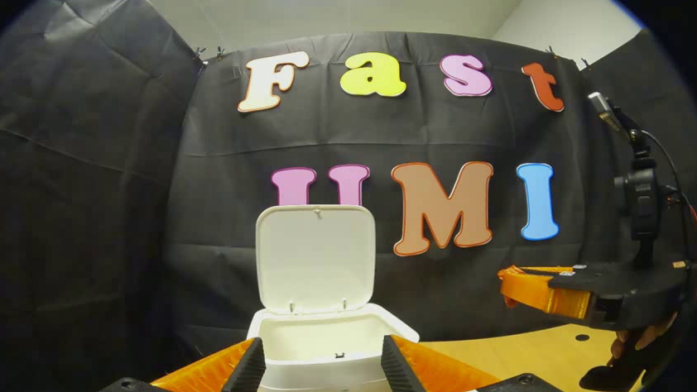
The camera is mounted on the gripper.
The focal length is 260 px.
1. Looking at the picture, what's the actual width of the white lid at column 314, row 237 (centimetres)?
18.9 cm or so.
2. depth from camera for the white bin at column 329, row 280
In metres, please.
It's 0.413 m away.
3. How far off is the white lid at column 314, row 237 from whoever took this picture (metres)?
Roughly 0.406 m from the viewpoint.
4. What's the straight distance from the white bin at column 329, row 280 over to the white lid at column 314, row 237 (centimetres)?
I get 8.5 cm.
